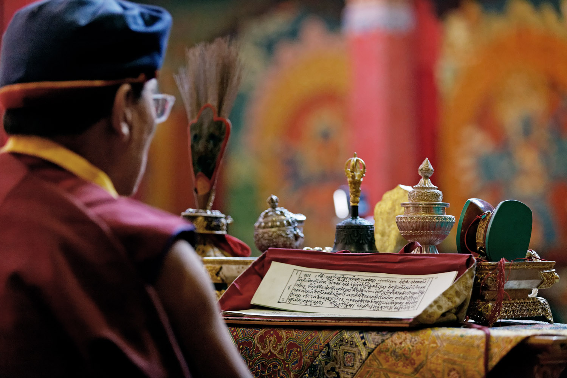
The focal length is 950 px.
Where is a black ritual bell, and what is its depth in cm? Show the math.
Location: (355, 225)
Endpoints: (355, 152), (355, 252)
Size in pixels = 252 − 152 = 100 px
Actual size ≈ 18.4 cm
Distance from the camera = focal length × actual size / size in pixels = 950 × 18.4 / 100 = 174.8 cm
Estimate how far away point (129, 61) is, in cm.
117.1
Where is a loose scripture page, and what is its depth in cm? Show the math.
Location: (349, 292)
Endpoints: (257, 290), (444, 290)
Size in pixels = 444 − 257 = 187 px
Actual size ≈ 30.5 cm
Distance from the camera = focal length × actual size / size in pixels = 950 × 30.5 / 187 = 154.9 cm
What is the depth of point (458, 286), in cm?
145.3
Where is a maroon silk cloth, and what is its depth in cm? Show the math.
Location: (339, 263)
Endpoints: (228, 288), (468, 254)
Size in pixels = √((468 − 228)² + (288 − 254)²) = 242 px
Actual size ≈ 41.0 cm
Distance from the camera = focal length × actual size / size in pixels = 950 × 41.0 / 242 = 161.0 cm
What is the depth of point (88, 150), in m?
1.171
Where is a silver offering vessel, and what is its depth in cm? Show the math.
Location: (425, 214)
Endpoints: (425, 158), (425, 253)
Size in pixels = 253 − 158 = 95 px
Actual size ≈ 16.1 cm
Distance from the camera = focal length × actual size / size in pixels = 950 × 16.1 / 95 = 161.0 cm
